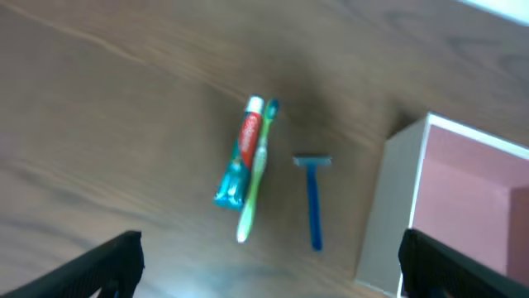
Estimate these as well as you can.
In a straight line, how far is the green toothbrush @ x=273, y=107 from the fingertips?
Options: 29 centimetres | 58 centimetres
29 centimetres
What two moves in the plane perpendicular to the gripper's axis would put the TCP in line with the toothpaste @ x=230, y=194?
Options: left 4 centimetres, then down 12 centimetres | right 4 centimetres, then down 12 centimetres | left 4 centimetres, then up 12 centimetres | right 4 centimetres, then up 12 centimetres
left 4 centimetres, then down 12 centimetres
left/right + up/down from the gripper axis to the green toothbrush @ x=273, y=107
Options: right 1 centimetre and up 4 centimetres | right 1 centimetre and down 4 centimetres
right 1 centimetre and down 4 centimetres
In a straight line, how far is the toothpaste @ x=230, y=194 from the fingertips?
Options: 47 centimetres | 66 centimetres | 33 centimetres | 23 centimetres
23 centimetres
